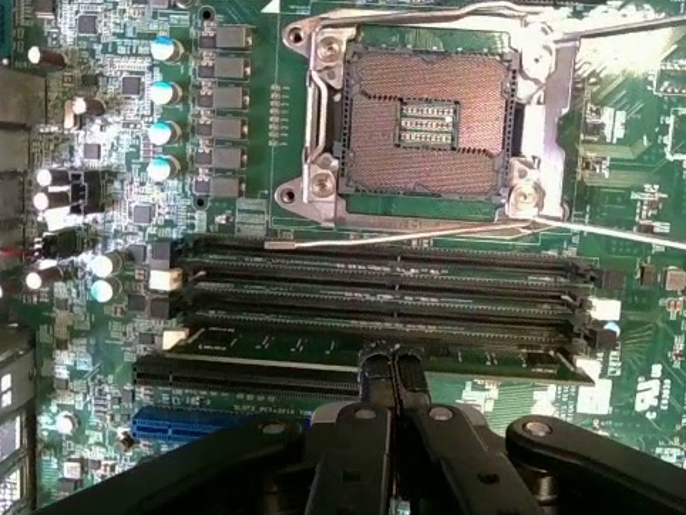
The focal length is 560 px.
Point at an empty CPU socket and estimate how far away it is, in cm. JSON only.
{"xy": [426, 123], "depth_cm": 19.4}
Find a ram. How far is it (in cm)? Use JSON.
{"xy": [467, 353], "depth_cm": 19.2}
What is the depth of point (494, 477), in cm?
8.5
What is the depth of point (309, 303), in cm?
20.0
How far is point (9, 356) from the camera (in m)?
0.199
